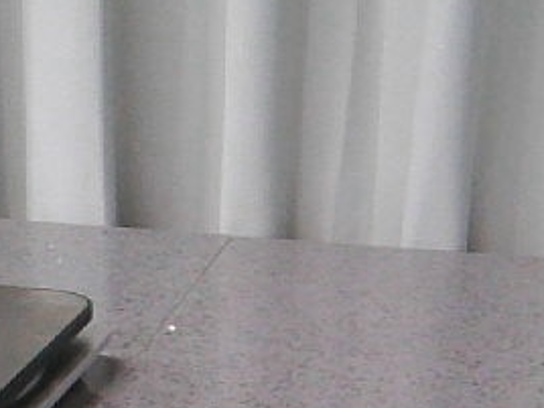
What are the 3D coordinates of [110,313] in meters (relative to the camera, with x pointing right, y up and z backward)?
(-0.091, -0.061, -0.557)

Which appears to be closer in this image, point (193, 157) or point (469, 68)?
point (469, 68)

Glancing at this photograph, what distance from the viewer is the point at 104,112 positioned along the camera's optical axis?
2.396ft

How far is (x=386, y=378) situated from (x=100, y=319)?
165 mm

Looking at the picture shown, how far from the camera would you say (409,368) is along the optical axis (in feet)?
1.610

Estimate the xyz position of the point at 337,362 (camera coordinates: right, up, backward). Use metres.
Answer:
(0.033, -0.079, -0.493)

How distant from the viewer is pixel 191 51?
74.5cm

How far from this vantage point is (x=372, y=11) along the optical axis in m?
0.704

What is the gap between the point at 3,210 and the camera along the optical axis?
0.789 meters

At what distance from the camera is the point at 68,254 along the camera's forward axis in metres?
0.670

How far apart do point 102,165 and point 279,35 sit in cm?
16.0

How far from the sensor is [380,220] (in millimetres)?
731

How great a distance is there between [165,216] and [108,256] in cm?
10.3

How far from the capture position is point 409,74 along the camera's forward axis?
2.311 feet

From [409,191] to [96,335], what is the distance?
31.7cm

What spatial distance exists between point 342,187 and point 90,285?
217 mm

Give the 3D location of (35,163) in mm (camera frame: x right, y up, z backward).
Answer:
(-179, 30, -761)

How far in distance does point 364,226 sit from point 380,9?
0.154m

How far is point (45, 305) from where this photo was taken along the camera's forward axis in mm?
450
